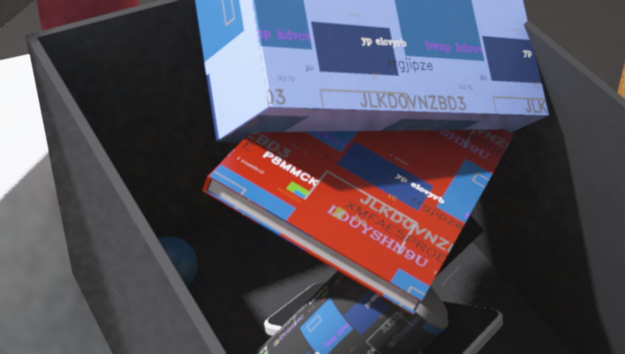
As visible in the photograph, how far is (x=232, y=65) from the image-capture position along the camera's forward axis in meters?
0.62

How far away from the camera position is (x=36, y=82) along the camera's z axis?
0.72m

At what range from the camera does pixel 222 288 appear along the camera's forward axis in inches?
32.69

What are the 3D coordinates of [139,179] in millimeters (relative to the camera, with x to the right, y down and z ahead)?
(-129, 2, 814)

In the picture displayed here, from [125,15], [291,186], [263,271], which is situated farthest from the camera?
[263,271]

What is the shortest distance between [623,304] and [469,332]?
11.9cm

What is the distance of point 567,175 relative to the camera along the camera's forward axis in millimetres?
723

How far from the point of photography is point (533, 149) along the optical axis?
75.0 cm

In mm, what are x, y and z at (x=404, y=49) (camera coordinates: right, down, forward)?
(55, -76, 651)

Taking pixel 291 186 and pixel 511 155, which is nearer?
pixel 291 186

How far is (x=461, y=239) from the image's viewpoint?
0.70 meters

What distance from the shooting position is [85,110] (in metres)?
0.75

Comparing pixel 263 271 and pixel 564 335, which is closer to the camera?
pixel 564 335

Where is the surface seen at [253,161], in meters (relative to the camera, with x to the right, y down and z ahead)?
(-0.033, -0.008, 0.607)

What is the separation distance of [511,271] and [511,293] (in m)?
0.02

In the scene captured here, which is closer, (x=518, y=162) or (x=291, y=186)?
(x=291, y=186)

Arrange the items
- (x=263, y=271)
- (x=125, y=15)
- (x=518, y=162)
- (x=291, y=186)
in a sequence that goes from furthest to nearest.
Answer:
(x=263, y=271)
(x=518, y=162)
(x=125, y=15)
(x=291, y=186)

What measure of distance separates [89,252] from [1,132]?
288mm

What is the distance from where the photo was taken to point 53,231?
2.889 ft

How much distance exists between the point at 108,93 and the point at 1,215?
0.667 feet

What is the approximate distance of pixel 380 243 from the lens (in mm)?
591

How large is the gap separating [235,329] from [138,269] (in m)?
0.21

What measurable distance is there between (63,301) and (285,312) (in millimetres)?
198
